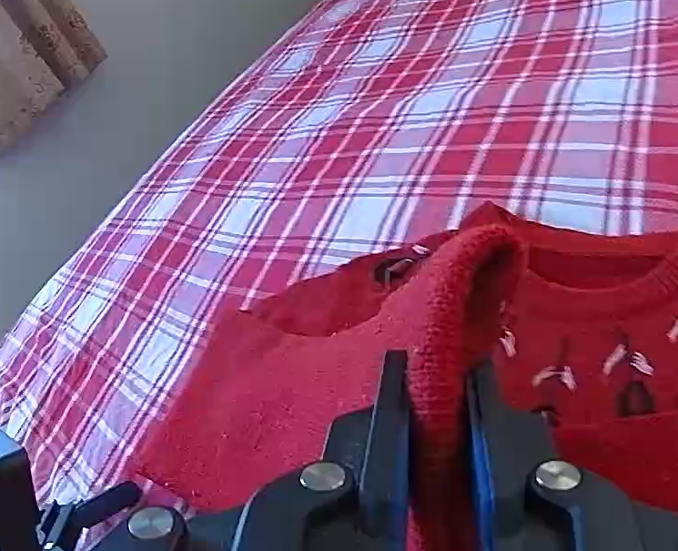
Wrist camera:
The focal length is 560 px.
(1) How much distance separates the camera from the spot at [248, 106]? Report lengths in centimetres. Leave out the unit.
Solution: 76.9
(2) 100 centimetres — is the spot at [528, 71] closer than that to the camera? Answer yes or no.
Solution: Yes.
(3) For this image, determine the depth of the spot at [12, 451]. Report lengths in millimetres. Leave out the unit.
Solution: 238
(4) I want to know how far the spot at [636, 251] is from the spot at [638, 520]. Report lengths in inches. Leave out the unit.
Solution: 10.2
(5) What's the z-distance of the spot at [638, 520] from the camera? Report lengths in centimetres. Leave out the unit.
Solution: 6.2
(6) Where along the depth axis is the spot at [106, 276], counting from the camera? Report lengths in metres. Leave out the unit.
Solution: 0.630
